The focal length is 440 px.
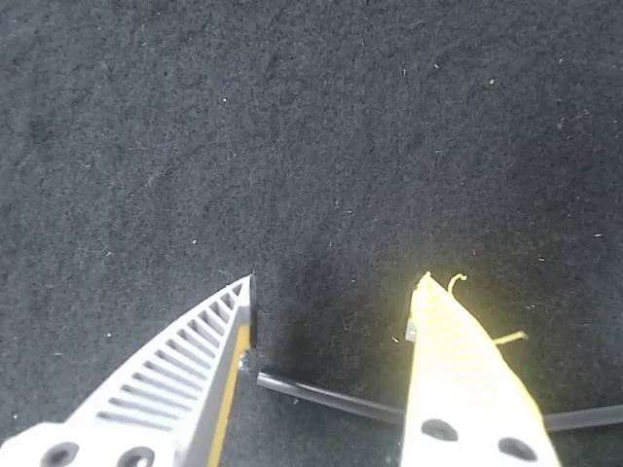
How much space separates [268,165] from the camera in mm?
152

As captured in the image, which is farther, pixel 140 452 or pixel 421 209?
pixel 421 209

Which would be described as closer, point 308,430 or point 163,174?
point 308,430

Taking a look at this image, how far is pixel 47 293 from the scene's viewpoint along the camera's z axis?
0.489ft

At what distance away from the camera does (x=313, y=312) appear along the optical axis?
14.0 centimetres

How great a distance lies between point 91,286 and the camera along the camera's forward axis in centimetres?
14.8

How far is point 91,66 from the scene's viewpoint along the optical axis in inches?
6.52

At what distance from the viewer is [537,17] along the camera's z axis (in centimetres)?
15.6

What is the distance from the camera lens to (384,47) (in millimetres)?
158

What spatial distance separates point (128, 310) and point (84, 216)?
0.121 feet

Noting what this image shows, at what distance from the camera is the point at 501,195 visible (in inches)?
5.65

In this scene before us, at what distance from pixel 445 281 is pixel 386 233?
0.023 metres

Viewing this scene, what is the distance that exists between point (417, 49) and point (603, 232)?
86 mm

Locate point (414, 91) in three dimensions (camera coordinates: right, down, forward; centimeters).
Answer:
(3.9, -4.7, 15.4)

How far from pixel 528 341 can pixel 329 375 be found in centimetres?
6.1

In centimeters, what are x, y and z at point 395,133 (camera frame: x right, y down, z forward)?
(3.2, -3.2, 15.1)

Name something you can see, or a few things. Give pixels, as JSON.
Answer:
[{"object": "black cable", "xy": [331, 399]}]

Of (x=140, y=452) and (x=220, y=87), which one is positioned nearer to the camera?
(x=140, y=452)
